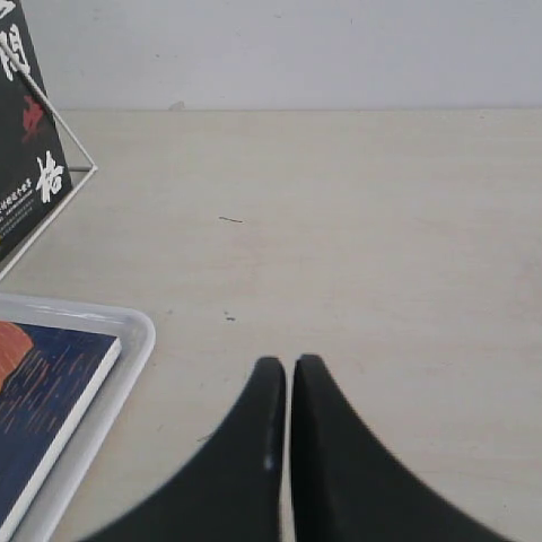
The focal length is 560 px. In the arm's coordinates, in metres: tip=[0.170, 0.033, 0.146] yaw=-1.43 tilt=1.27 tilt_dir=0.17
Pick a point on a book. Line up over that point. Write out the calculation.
Book: at (2, 407)
Where the gripper would land: below the picture
Offset right in the picture ≈ -0.160 m
Offset up in the picture ≈ 0.103 m
Picture right, in the arm's axes = (cos(yaw), sin(yaw)) = (cos(-1.43), sin(-1.43)) = (0.140, -0.990)
Picture up, in the arm's axes = (-sin(yaw), cos(yaw)) = (0.990, 0.140)
Move = offset right × picture right + offset up × picture up = -0.160 × (0.140, -0.990) + 0.103 × (0.990, 0.140) = (0.080, 0.173) m
Target = tip + move = (0.170, 0.033) + (0.080, 0.173) = (0.250, 0.206) m
Length of the move = √(0.080² + 0.173²) = 0.191 m
Already lined up (within 0.02 m)? 0.191 ≥ 0.02, so no
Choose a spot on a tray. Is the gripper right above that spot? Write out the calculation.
Tray: at (124, 339)
Where the gripper would land: below the picture
Offset right in the picture ≈ -0.115 m
Offset up in the picture ≈ 0.164 m
Picture right, in the arm's axes = (cos(yaw), sin(yaw)) = (cos(-1.43), sin(-1.43)) = (0.140, -0.990)
Picture up, in the arm's axes = (-sin(yaw), cos(yaw)) = (0.990, 0.140)
Move = offset right × picture right + offset up × picture up = -0.115 × (0.140, -0.990) + 0.164 × (0.990, 0.140) = (0.146, 0.137) m
Target = tip + move = (0.170, 0.033) + (0.146, 0.137) = (0.316, 0.170) m
Length of the move = √(0.146² + 0.137²) = 0.200 m
Lined up (within 0.02 m)? 0.200 ≥ 0.02, so no
